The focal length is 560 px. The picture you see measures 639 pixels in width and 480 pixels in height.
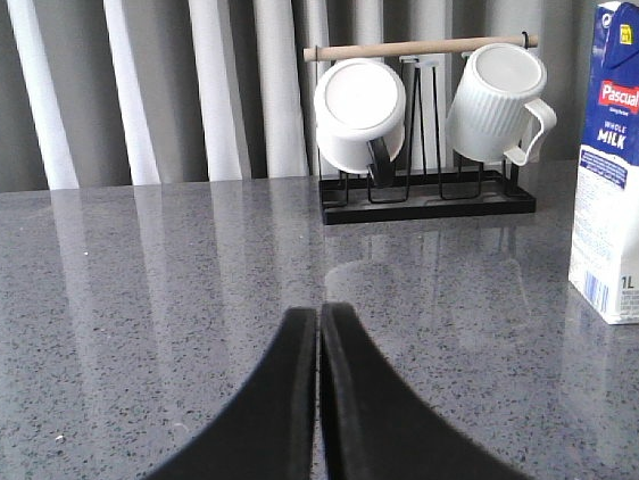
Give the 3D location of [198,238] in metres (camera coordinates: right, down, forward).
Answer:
(-0.123, -0.002, 0.573)

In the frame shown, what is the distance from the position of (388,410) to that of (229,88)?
0.703 metres

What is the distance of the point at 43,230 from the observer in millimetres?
625

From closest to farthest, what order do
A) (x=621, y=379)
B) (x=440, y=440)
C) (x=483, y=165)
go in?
(x=440, y=440) < (x=621, y=379) < (x=483, y=165)

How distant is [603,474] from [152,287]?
0.346m

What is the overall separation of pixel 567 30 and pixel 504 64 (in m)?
0.306

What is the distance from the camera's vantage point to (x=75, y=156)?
30.11 inches

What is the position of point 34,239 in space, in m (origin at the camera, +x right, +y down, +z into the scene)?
(-0.299, -0.001, 0.600)

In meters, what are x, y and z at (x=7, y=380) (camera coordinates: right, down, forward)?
(-0.194, 0.087, 0.362)

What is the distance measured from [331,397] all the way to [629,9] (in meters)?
0.342

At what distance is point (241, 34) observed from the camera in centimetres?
73.6

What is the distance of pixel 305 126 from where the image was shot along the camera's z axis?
755mm

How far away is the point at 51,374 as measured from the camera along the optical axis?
1.198ft

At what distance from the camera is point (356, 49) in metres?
0.579

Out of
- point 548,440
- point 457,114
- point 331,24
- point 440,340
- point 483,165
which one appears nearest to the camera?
point 548,440

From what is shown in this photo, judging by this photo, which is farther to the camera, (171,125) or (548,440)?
(171,125)

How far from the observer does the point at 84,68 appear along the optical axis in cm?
74.6

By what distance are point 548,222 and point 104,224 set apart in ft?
1.549

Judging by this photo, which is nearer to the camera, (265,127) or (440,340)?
(440,340)

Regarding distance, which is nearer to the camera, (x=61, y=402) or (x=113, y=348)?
(x=61, y=402)

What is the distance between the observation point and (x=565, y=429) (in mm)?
290

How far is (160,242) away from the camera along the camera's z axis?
1.855 feet

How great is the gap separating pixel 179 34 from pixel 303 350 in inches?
28.89
